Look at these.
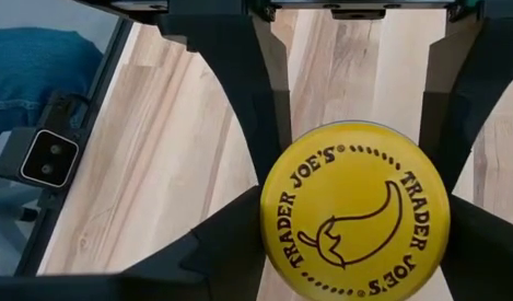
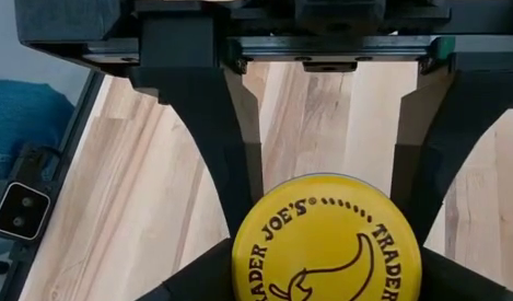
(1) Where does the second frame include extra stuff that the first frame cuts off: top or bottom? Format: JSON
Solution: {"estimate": "top"}
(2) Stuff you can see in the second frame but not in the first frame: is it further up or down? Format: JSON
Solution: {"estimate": "up"}
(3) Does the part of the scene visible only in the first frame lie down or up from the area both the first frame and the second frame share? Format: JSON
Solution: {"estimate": "down"}
